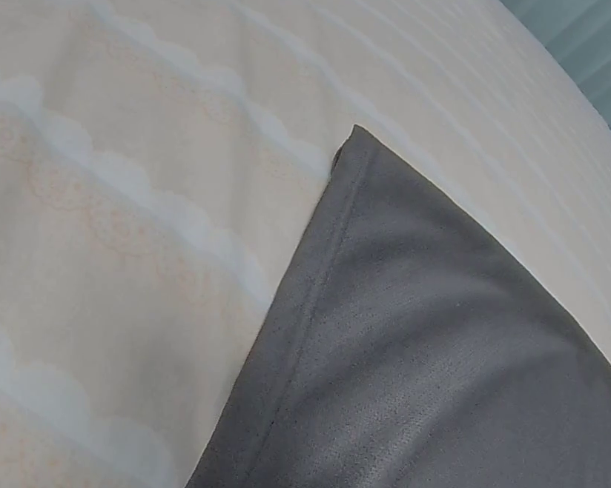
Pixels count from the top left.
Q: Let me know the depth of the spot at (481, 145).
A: 0.32 meters
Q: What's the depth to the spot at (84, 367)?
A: 0.10 meters
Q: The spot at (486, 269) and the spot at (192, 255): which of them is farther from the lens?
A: the spot at (486, 269)
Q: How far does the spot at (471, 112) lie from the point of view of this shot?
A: 0.34 meters
